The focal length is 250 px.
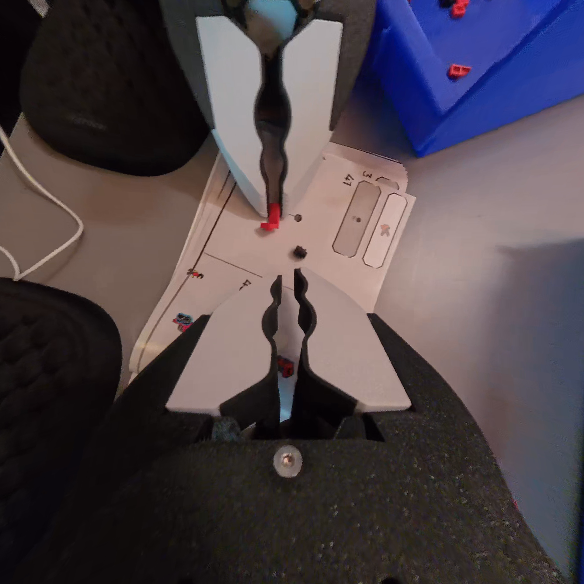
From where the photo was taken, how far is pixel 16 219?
16.7cm

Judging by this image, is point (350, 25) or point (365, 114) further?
point (365, 114)

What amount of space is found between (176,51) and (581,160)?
0.272 m

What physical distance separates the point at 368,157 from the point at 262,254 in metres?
0.104

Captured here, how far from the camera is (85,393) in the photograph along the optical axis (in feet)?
0.460

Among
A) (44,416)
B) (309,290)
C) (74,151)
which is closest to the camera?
(309,290)

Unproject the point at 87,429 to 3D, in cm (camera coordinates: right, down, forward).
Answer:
(-11.8, 7.9, 14.1)

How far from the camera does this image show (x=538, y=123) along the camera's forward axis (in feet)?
0.596

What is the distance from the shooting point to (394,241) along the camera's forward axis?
0.169 m

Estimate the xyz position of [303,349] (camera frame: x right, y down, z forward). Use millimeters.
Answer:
(4, 19, 80)

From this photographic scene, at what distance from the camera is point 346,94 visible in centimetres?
12.3

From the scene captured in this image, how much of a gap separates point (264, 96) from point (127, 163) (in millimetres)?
107

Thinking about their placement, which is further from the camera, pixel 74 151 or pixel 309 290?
pixel 74 151

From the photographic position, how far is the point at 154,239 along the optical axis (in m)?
0.167

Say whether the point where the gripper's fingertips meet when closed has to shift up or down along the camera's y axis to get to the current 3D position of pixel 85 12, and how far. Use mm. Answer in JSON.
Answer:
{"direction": "up", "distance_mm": 178}

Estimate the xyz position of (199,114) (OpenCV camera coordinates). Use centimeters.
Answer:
(-6.3, -12.1, 16.7)

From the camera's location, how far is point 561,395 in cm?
15.8

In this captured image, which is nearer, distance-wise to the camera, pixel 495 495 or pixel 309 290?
pixel 495 495

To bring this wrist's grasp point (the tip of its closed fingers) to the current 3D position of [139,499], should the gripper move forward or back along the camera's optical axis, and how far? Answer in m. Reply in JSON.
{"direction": "back", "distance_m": 0.099}

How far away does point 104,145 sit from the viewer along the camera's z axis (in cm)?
15.7

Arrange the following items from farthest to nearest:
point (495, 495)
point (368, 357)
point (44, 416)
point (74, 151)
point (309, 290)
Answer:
point (74, 151)
point (44, 416)
point (309, 290)
point (368, 357)
point (495, 495)

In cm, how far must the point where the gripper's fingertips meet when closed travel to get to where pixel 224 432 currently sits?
9.7

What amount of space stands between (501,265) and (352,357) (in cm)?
16.0

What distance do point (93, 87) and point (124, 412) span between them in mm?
209

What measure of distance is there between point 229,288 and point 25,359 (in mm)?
119

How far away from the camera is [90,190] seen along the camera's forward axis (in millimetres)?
170

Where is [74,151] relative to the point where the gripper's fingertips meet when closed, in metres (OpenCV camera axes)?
(-0.143, -0.083, 0.018)
